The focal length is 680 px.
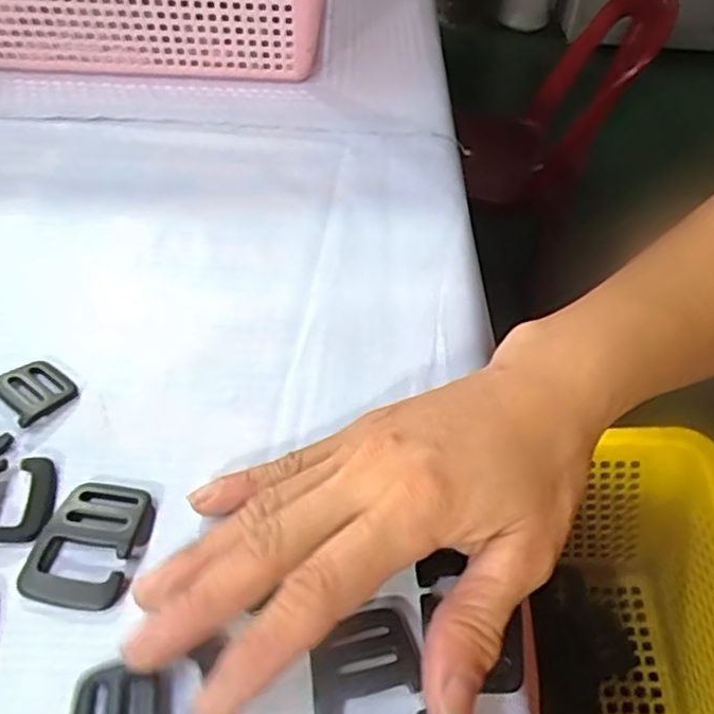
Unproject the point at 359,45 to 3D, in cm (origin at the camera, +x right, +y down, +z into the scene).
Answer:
(0.2, -26.9, 56.5)

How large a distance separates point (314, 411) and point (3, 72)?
14.80 inches

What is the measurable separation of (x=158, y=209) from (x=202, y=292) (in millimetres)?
81

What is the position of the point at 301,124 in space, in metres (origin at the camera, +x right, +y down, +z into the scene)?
(-0.038, -0.158, 0.451)

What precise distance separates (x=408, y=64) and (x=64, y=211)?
30.8 cm

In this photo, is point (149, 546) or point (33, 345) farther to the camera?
point (33, 345)

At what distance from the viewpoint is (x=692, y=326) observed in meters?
0.260

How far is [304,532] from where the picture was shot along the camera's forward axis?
211mm

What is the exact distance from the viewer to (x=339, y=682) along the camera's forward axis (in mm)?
208

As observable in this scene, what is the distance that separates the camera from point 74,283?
1.086ft

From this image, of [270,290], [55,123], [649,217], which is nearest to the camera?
[270,290]

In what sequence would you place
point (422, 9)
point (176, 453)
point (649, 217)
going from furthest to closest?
point (649, 217) > point (422, 9) > point (176, 453)

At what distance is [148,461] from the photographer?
0.261 m

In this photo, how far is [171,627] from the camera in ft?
0.665

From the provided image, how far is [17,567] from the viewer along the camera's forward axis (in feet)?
0.758

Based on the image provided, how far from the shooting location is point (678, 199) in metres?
2.521

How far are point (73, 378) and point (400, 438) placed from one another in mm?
149

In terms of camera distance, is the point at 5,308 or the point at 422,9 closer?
the point at 5,308

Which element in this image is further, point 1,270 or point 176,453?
point 1,270

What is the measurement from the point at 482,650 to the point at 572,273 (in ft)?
8.242

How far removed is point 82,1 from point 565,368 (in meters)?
0.405

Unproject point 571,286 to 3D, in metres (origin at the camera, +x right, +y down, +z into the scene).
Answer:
(0.833, -0.277, 2.613)

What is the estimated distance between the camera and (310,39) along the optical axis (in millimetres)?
472
